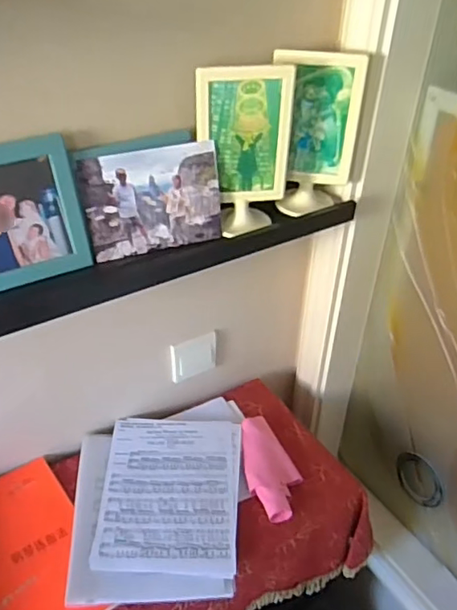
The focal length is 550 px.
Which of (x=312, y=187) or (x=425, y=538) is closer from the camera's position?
(x=312, y=187)

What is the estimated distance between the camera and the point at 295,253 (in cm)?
104.6

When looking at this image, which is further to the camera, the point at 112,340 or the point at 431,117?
the point at 112,340

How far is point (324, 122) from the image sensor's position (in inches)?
31.16

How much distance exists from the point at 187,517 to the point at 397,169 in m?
0.620

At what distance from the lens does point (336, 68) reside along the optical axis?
2.464ft

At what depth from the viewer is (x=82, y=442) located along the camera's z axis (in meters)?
0.920

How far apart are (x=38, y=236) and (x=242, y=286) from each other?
1.454ft

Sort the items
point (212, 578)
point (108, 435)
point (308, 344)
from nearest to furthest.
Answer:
1. point (212, 578)
2. point (108, 435)
3. point (308, 344)

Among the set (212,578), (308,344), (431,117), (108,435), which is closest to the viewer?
(212,578)

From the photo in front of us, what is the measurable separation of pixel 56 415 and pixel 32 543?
0.231 metres

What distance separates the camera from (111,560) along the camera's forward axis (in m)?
0.743

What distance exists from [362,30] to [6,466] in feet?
2.775

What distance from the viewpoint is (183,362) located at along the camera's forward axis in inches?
38.28

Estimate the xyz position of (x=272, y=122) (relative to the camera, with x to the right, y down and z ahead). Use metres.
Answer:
(0.055, -0.225, 0.742)

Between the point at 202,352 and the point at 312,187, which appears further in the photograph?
the point at 202,352

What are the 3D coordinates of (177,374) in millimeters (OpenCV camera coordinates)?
(-92, 125, 974)

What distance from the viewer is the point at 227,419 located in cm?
99.2

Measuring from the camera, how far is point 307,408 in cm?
114.8

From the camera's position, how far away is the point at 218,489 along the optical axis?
2.809 ft

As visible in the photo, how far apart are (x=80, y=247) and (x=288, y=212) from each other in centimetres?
30.9

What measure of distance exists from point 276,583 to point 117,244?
61.0 centimetres

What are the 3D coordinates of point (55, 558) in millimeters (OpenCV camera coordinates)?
(-257, 374, 767)
